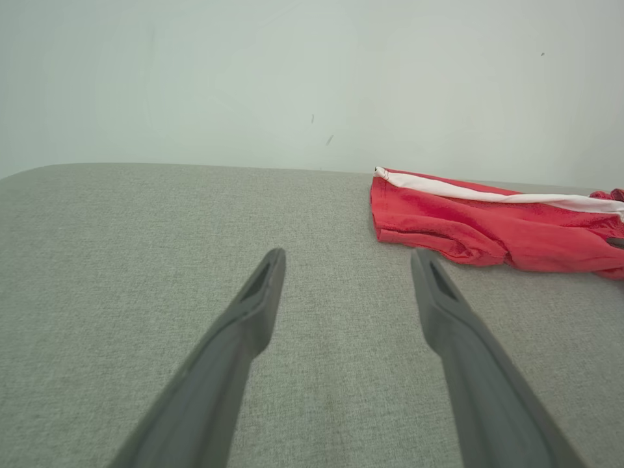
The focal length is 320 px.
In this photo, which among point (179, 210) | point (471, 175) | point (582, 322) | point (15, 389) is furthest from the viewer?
point (471, 175)

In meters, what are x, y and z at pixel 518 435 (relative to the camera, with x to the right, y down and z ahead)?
(0.036, 0.035, 0.048)

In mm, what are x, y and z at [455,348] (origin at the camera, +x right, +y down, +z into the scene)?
(33, 26, 66)

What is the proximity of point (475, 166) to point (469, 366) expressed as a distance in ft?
2.08

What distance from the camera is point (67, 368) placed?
0.19 metres

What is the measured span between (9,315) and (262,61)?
0.42 meters

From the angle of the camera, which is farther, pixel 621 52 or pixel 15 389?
pixel 621 52

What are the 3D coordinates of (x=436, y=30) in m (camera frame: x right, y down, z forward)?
(0.193, -0.316, 0.470)

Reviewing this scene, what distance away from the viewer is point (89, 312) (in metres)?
0.22

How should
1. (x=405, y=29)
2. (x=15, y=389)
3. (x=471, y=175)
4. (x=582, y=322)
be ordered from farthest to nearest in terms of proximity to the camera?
(x=471, y=175) > (x=405, y=29) > (x=582, y=322) > (x=15, y=389)

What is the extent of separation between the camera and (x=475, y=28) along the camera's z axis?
1.539ft

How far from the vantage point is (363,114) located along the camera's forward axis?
20.94 inches

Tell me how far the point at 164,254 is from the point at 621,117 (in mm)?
842

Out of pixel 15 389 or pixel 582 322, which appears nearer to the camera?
pixel 15 389

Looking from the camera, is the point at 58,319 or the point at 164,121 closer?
the point at 58,319

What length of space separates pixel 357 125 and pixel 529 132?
0.34 m

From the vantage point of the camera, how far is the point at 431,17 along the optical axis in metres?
0.46

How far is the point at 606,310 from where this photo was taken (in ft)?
0.83

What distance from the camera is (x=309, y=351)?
21.0cm

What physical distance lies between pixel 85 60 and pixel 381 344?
0.53 metres

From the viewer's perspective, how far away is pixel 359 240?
30.4 centimetres

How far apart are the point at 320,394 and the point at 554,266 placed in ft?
0.83

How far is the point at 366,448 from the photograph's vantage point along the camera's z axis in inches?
6.61
